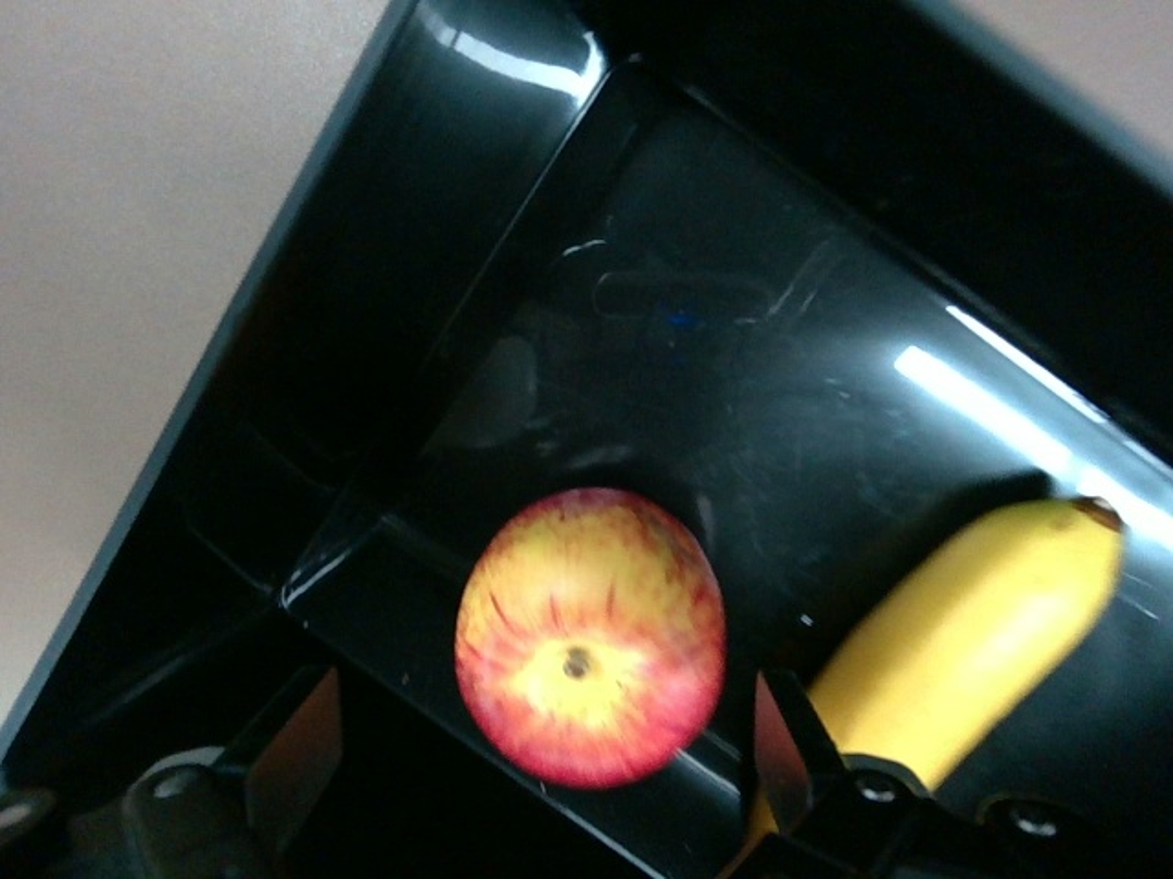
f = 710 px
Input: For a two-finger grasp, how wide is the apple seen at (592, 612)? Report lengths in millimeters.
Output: 66 mm
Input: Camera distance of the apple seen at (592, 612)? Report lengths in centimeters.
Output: 16.2 cm
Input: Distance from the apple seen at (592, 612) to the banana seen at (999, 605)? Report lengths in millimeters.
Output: 107 mm
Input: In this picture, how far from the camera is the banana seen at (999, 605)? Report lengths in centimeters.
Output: 18.1 cm
